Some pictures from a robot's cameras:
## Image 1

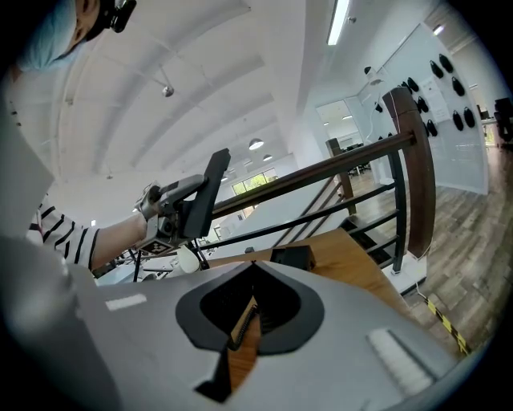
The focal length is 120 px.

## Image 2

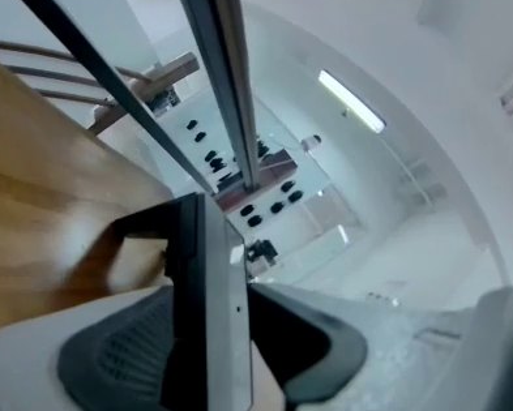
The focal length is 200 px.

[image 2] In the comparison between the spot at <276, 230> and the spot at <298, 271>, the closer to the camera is the spot at <298, 271>.
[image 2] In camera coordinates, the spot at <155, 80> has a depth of 143 cm.
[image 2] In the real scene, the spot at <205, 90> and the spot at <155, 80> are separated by 217 cm, point to point.
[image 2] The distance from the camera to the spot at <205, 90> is 333 cm.
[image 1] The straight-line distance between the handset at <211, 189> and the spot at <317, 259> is 44 cm.
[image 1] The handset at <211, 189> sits 21 cm from the camera.
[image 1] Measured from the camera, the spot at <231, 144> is 506 cm away.
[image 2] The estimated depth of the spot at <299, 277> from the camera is 328 cm.
